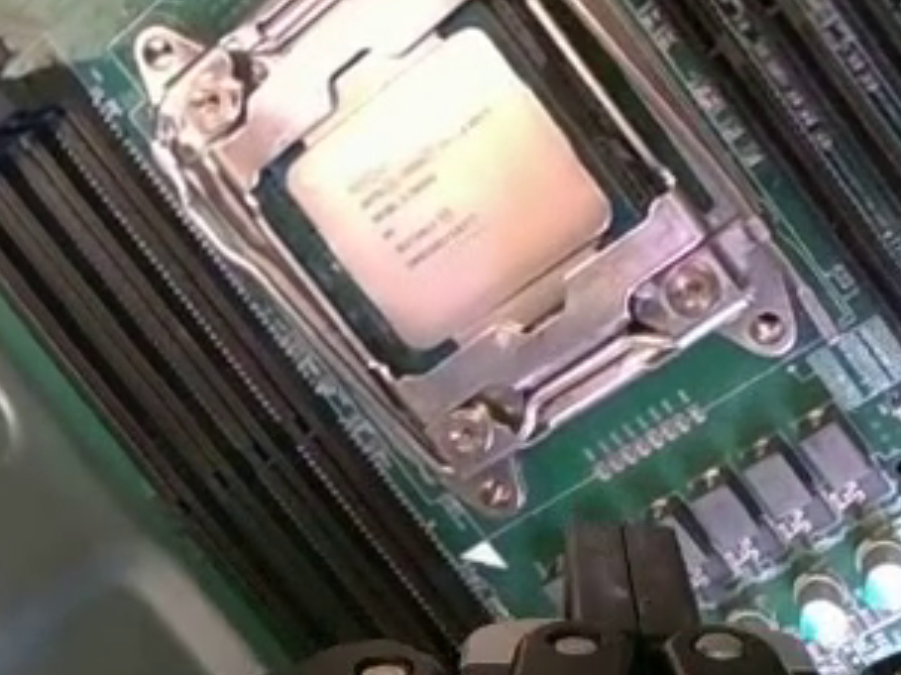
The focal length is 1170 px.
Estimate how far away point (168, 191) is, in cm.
20.5
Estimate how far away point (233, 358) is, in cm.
20.8
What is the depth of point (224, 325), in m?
0.206
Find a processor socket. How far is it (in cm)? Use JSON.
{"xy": [444, 153], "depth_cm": 18.4}
